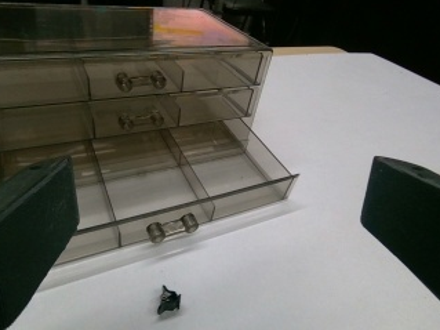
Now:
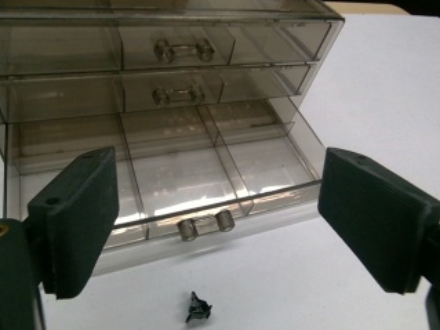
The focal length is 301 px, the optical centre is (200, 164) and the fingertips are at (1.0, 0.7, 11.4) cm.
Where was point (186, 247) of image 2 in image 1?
[157, 251]
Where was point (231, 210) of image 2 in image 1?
[195, 214]
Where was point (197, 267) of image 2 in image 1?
[168, 266]
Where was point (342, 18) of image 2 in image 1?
[270, 49]
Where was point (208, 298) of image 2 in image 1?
[178, 289]
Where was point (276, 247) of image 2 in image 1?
[240, 245]
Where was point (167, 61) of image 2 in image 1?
[127, 90]
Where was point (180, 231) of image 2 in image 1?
[149, 235]
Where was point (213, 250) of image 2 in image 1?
[182, 251]
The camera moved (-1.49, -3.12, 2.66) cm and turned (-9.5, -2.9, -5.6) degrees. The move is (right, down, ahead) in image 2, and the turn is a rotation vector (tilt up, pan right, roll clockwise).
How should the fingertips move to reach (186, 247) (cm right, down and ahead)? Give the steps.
Match in image 1: (157, 251)
Lens distortion: small
Without the rotation = (157, 251) rotated by (9.5, 2.9, 5.6) degrees = (168, 195)
Shift in y = 195 − 247 = -52 px
Pixels from centre = 195 − 164 = 31 px
Depth = (focal length × move down − pixels from centre × move ahead) / shift = (301 × (-3.12) − 31 × 2.66) / (-52) = (-939.12 − 82.46) / (-52) = -1021.58 / (-52) = 19.6 cm
Right of the camera = (x − centre x) × depth / focal length = (186 − 200) × 19.6 / 301 = -0.9 cm
Down from the camera = (y − centre y) × depth / focal length = (247 − 164) × 19.6 / 301 = 5.4 cm
Offset = (right, down, depth) − fingertips = (-0.9, 5.4, 19.6) − (1.0, 0.7, 11.4) = (-1.9, 4.7, 8.2) cm
Is that point where the fingertips would close? no
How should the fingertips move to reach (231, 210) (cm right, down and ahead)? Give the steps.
Match in image 1: (195, 214)
Lens distortion: small
Without the rotation = (195, 214) rotated by (9.5, 2.9, 5.6) degrees = (208, 164)
Shift in y = 164 − 210 = -46 px
Pixels from centre = 164 − 164 = 0 px
Depth = (focal length × move down − pixels from centre × move ahead) / shift = (301 × (-3.12) − 0 × 2.66) / (-46) = (-939.12 − 0) / (-46) = -939.12 / (-46) = 20.4 cm
Right of the camera = (x − centre x) × depth / focal length = (231 − 200) × 20.4 / 301 = 2.1 cm
Down from the camera = (y − centre y) × depth / focal length = (210 − 164) × 20.4 / 301 = 3.1 cm
Offset = (right, down, depth) − fingertips = (2.1, 3.1, 20.4) − (1.0, 0.7, 11.4) = (1.1, 2.4, 9.0) cm
Is that point where the fingertips would close? no
